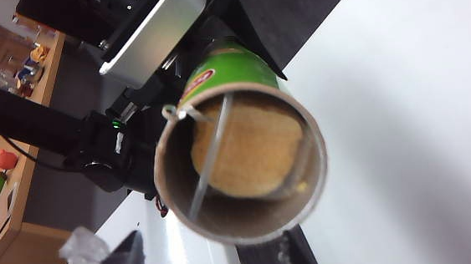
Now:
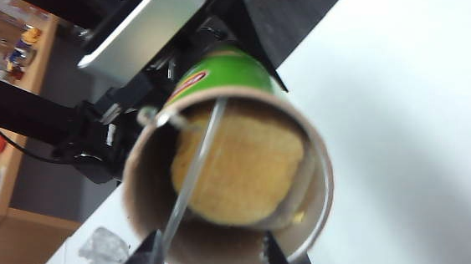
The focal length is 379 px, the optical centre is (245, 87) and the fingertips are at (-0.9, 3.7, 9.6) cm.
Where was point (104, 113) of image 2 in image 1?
[122, 111]
